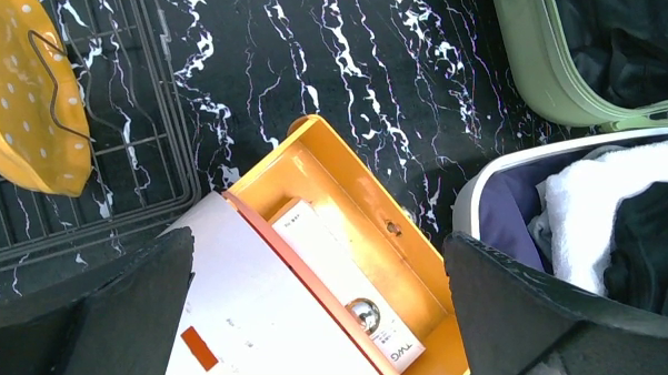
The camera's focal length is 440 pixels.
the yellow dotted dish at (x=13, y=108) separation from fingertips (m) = 0.277
